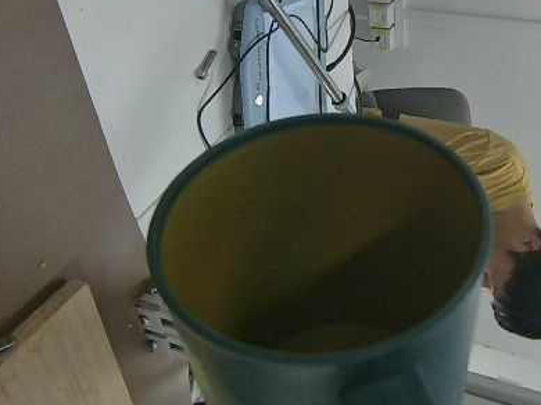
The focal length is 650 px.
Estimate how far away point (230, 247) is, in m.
0.177
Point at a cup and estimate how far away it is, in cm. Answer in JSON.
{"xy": [319, 243], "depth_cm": 19.1}
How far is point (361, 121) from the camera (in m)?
0.169
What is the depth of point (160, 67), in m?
0.690
